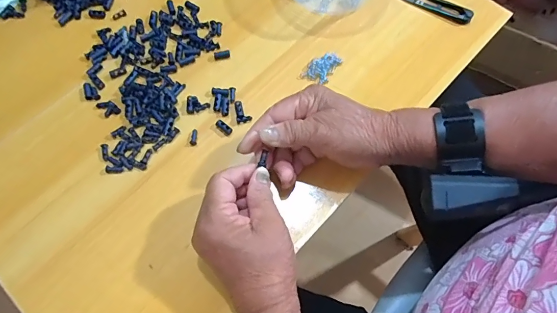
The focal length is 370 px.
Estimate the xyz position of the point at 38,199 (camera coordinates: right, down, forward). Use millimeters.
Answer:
(-235, 42, 367)

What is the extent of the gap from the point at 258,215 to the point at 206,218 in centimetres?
4.2

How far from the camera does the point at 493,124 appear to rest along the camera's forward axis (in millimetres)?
296

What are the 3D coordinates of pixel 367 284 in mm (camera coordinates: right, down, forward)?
(198, 284, 832)

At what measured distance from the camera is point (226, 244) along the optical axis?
0.936ft

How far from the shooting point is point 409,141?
313 millimetres

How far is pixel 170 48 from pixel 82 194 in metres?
0.187

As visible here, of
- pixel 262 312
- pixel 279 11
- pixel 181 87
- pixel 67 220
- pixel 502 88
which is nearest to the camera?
pixel 262 312

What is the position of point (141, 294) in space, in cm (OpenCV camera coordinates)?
(-12.4, 12.4, 33.7)

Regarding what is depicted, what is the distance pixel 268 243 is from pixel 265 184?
0.175 ft

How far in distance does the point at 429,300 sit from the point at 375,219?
52.6cm

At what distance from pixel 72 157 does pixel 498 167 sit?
1.319ft

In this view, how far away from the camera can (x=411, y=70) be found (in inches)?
16.71

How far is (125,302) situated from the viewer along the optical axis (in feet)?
1.090

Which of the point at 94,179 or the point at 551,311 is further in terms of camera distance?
the point at 94,179

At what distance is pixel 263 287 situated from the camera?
0.927 feet

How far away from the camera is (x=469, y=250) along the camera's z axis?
0.346m

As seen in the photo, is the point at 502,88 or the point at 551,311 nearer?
the point at 551,311

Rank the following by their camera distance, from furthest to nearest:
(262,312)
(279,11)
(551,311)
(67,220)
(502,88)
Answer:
(502,88) → (279,11) → (67,220) → (262,312) → (551,311)

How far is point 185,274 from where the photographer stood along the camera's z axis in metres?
0.347

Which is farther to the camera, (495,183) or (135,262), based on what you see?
(135,262)

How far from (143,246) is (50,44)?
0.895ft

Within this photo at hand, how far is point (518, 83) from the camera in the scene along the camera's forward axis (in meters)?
0.853
